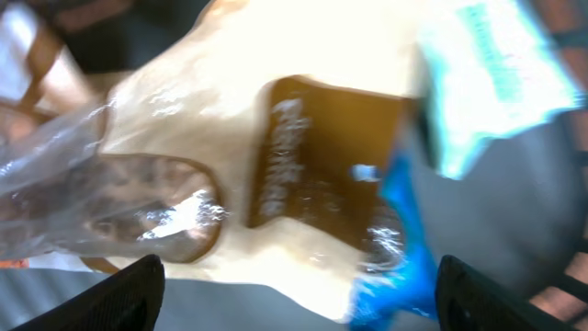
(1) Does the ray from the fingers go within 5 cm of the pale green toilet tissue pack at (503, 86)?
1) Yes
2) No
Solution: 2
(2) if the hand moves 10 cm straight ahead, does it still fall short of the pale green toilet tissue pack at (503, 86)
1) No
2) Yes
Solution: 1
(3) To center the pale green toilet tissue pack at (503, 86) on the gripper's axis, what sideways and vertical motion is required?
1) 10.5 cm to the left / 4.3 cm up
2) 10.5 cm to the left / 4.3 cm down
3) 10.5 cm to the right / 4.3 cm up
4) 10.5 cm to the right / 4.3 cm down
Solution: 3
